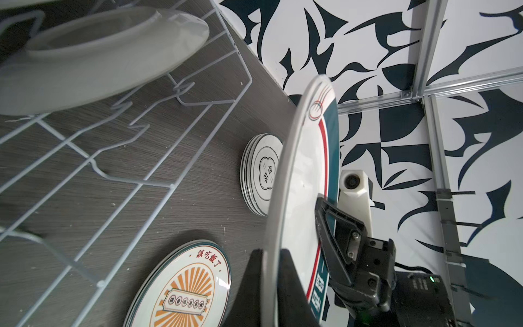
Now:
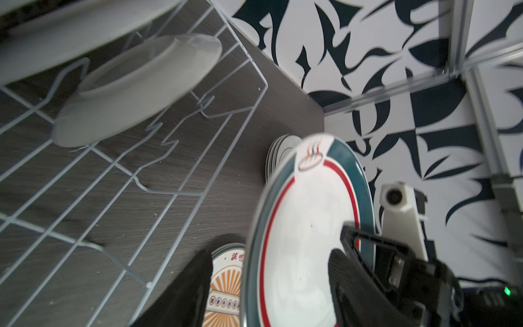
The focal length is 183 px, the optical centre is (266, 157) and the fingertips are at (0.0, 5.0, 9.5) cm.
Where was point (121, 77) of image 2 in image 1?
[85, 42]
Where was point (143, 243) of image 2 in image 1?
[96, 235]
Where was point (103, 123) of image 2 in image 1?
[57, 91]
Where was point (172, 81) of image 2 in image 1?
[148, 58]
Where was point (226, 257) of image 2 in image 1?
[191, 254]
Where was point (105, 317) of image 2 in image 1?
[39, 320]
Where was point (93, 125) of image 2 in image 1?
[43, 92]
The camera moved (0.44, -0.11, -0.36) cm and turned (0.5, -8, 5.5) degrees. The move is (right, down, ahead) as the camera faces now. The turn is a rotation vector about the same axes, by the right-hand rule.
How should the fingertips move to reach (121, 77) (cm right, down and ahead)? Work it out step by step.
Match in image 1: (85, 42)
Lens distortion: small
With the camera's turn undone = (85, 42) rotated by (-0.5, 8, -5.5) degrees = (122, 72)
Disparity in y = 72 - 77 = -5 px, too small to triangulate
Depth by eye ~ 15.0 cm
Right of the camera ~ -12.0 cm
Down from the camera ~ -6.2 cm
Offset = (right, down, depth) - fingertips = (-12.0, -6.2, 15.0) - (0.0, 5.0, 9.5) = (-12.0, -11.2, 5.5) cm
Between the fingers? no
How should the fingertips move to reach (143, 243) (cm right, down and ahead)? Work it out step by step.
Match in image 1: (96, 235)
Lens distortion: small
With the camera's turn undone = (96, 235) rotated by (-0.5, 8, -5.5) degrees = (145, 242)
Disparity in x = 145 - 143 = 2 px, too small to triangulate
Depth by eye ~ 21.9 cm
Right of the camera ~ -14.8 cm
Down from the camera ~ 9.7 cm
Offset = (right, down, depth) - fingertips = (-14.8, 9.7, 21.9) - (0.0, 5.0, 9.5) = (-14.8, 4.7, 12.4) cm
Between the fingers? no
